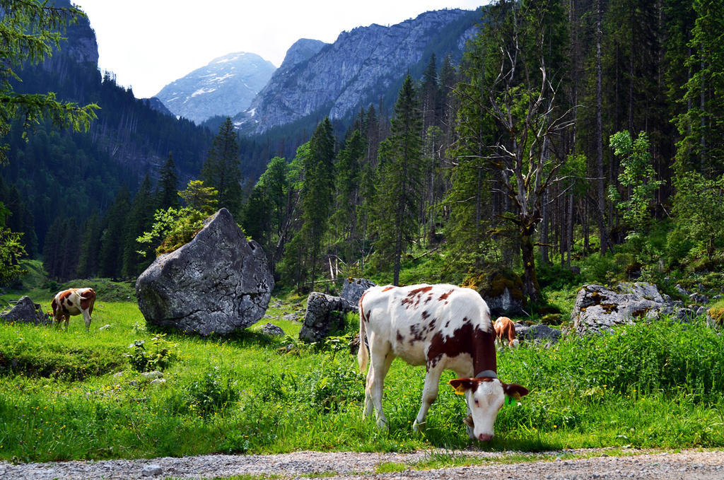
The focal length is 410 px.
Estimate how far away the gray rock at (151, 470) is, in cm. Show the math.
Edge pixels: (140, 471), (162, 470)
Actual size ≈ 26.9 cm
Apparent size = √((162 - 140)² + (471 - 470)²) = 22 px
Depth = focal length · actual size / apparent size = 410 · 26.9 / 22 = 501.3 cm
